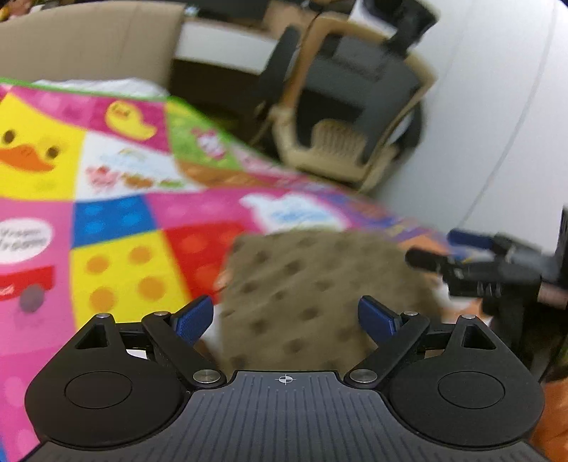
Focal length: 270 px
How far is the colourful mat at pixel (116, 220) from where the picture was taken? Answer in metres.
That's 0.233 m.

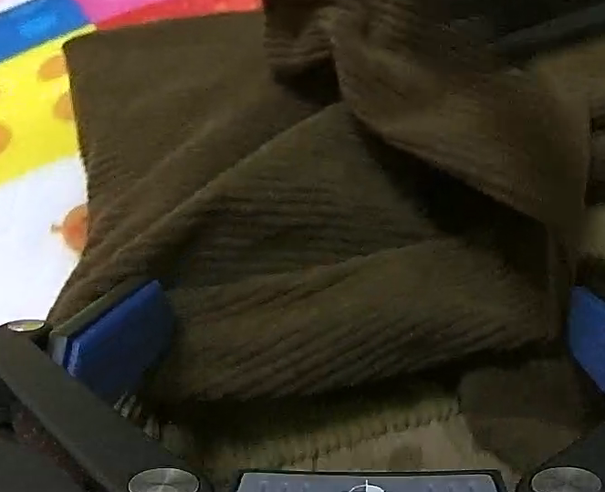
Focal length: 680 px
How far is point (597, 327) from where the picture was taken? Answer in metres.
That's 0.116 m.

